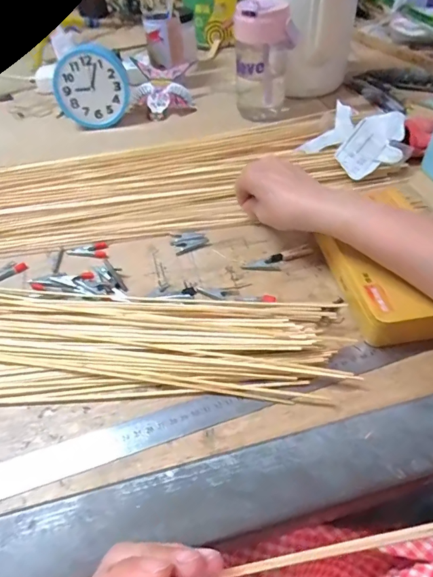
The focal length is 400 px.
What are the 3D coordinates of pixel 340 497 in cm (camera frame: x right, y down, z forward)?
(9.0, 15.3, 29.3)

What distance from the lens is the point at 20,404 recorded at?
0.352 m

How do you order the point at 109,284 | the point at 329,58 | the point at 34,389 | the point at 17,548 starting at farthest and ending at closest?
the point at 329,58 > the point at 109,284 > the point at 34,389 > the point at 17,548

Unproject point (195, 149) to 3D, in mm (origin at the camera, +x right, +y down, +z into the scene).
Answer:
(-29, -194, 561)

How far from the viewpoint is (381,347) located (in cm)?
36.8

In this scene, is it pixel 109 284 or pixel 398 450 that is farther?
pixel 109 284

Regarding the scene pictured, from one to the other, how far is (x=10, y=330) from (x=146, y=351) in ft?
0.464

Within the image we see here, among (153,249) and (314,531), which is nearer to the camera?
(314,531)

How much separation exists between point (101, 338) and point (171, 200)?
22.1cm

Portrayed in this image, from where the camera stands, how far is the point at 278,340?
0.355m

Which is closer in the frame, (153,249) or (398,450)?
(398,450)

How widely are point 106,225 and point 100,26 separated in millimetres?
837

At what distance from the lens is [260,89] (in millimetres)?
685

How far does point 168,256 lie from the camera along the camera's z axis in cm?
46.6

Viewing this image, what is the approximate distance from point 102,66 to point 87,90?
45 mm

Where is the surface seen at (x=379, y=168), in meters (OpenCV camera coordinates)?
(0.221, -0.163, 0.544)

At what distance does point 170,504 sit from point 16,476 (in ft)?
0.414

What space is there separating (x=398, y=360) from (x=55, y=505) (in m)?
0.305

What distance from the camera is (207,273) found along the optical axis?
1.474 feet

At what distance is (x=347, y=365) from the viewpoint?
1.184 ft

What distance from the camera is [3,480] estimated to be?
0.311 meters

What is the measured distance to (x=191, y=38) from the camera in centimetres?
77.5

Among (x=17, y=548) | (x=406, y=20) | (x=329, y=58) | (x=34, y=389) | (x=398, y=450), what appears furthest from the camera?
(x=406, y=20)
